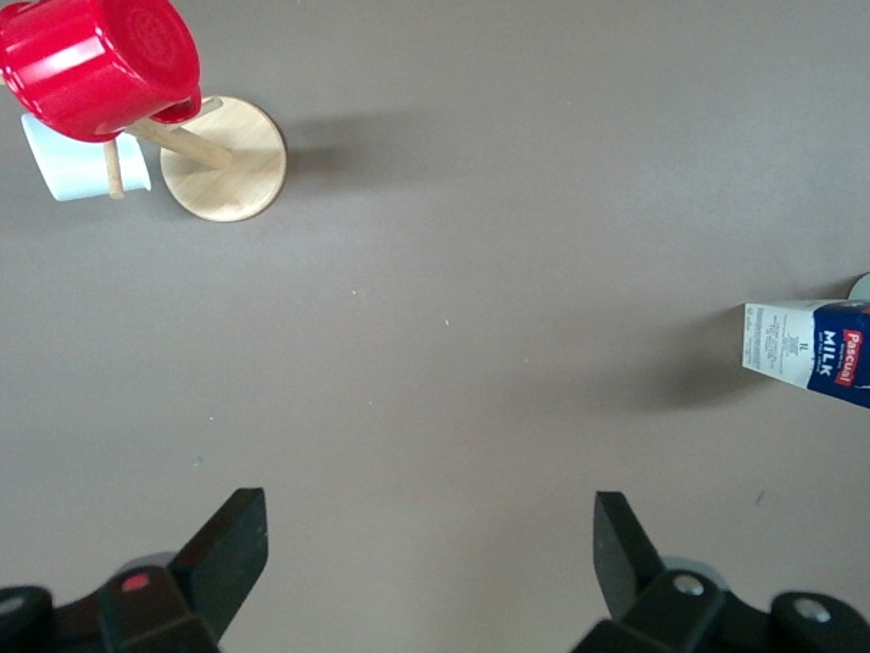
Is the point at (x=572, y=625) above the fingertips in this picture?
no
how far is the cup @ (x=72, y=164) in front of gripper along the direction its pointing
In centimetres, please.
26.0 cm
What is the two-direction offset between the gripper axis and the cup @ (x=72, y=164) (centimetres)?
left: 28.2 cm and up: 15.1 cm
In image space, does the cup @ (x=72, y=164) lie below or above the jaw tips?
above
